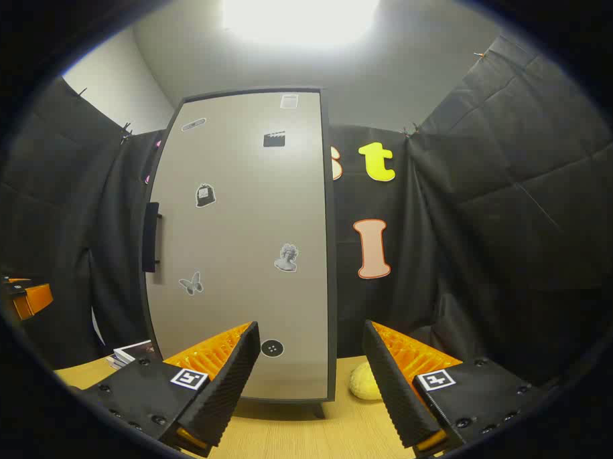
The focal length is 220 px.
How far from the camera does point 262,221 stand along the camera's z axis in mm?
381

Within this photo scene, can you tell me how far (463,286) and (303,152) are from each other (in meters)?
0.717

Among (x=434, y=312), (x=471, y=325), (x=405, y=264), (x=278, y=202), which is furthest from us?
(x=405, y=264)

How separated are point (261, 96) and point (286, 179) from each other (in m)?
0.299

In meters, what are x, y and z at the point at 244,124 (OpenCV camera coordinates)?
(-0.145, -0.277, 0.421)

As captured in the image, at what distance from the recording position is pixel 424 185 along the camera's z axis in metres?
0.802

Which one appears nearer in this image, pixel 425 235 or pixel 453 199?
pixel 453 199

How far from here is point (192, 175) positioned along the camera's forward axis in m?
0.401

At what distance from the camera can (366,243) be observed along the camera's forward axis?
1008 millimetres

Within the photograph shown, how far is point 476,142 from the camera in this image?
0.468 m

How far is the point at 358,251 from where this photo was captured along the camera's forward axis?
39.35 inches

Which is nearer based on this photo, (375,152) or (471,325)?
(471,325)

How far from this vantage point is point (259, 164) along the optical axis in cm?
39.9

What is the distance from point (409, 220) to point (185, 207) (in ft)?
3.054

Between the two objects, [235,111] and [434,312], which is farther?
[434,312]

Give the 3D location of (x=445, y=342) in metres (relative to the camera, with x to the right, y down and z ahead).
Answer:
(0.574, 0.531, 0.624)

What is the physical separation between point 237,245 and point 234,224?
0.044 m

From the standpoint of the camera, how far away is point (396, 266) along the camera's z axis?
3.177 ft

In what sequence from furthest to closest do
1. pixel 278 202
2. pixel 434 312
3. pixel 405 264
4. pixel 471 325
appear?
pixel 405 264, pixel 434 312, pixel 471 325, pixel 278 202

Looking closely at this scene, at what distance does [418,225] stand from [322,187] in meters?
0.701

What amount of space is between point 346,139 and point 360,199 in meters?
0.444

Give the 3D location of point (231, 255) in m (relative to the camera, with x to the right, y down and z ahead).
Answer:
(-0.139, 0.053, 0.372)

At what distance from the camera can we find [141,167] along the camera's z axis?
874mm
